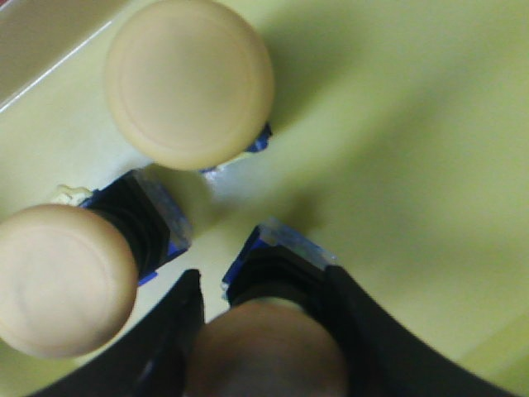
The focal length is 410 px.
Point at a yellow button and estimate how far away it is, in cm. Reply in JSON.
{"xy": [190, 83], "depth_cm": 9.1}
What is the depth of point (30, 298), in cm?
10.1
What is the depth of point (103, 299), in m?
0.100
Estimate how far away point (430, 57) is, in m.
0.164
